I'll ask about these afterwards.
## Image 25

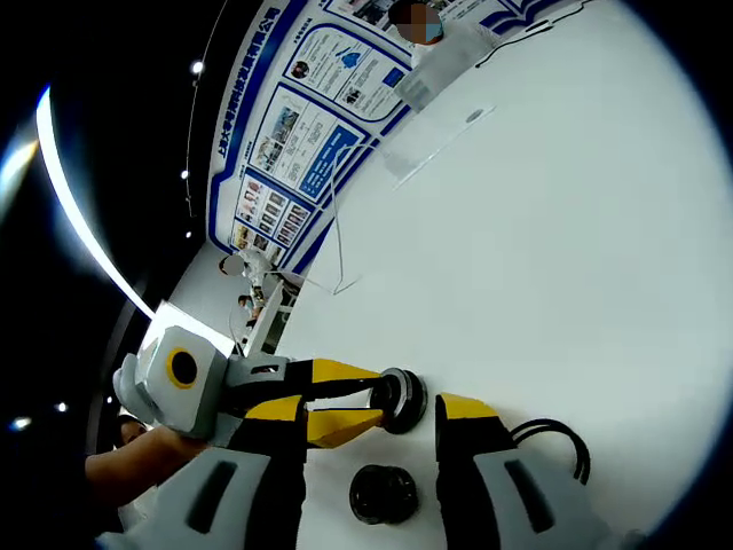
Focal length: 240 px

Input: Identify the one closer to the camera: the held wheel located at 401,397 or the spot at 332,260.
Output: held wheel located at 401,397
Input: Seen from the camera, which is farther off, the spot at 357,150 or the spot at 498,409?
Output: spot at 357,150
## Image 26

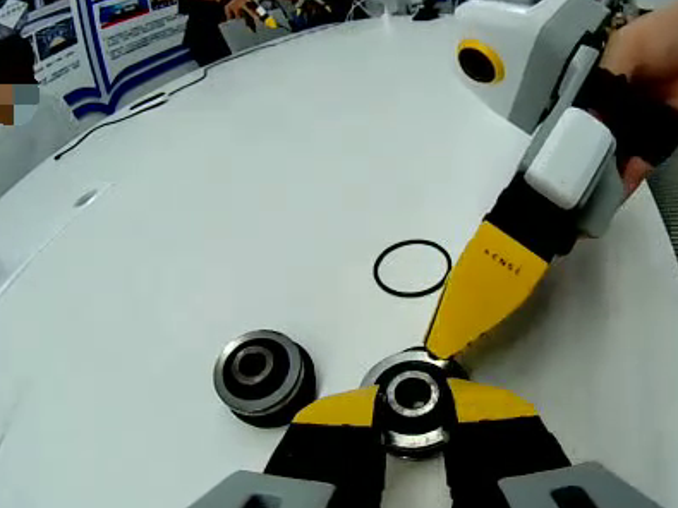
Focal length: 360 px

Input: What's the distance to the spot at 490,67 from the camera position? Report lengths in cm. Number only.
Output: 14.9
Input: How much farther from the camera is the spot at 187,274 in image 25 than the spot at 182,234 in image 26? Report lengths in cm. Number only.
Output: 315.9
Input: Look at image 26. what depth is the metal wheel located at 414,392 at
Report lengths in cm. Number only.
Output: 12.6
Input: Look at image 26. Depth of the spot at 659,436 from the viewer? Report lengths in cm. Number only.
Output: 9.0
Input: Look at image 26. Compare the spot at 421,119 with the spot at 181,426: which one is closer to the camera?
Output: spot at 181,426
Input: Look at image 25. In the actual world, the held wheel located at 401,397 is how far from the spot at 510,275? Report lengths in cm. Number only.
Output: 9.9
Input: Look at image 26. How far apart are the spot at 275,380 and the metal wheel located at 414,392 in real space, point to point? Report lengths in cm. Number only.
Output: 5.6
